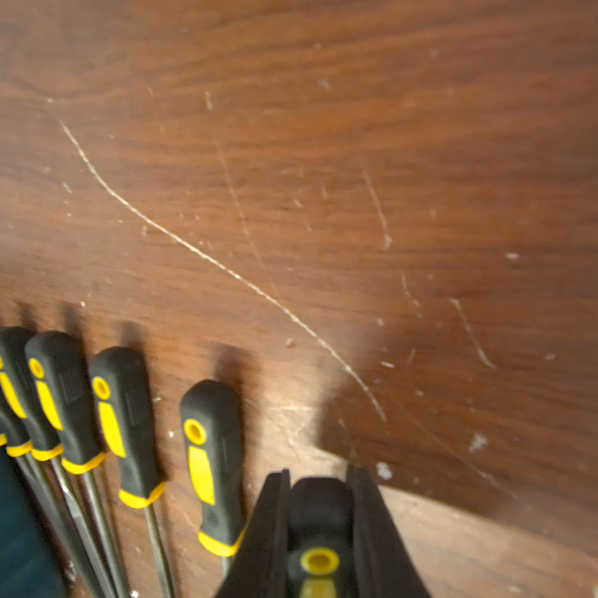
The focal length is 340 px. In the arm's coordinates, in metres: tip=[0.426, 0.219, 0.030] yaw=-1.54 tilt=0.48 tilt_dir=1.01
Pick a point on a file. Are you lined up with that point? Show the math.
File: at (320, 522)
Where the gripper would land: (332, 468)
Offset right in the image ~ 0.007 m, after correcting for the viewing angle (in raw pixels, the point is left of the landing spot)
Offset up in the image ~ 0.011 m, after correcting for the viewing angle (in raw pixels, the point is below the landing spot)
Image right, in the arm's axes = (cos(yaw), sin(yaw)) = (cos(-1.54), sin(-1.54)) = (0.031, -1.000)
Image up, in the arm's axes = (-sin(yaw), cos(yaw)) = (1.000, 0.031)
Move = offset right * image right + offset up * image up = 0.007 * (0.031, -1.000) + 0.011 * (1.000, 0.031) = (0.011, -0.007) m
Goal = tip + move = (0.426, 0.219) + (0.011, -0.007) = (0.437, 0.212) m
Distance to move = sqrt(0.011**2 + (-0.007)**2) = 0.013 m
Lined up (within 0.02 m)? 0.013 < 0.02, so yes
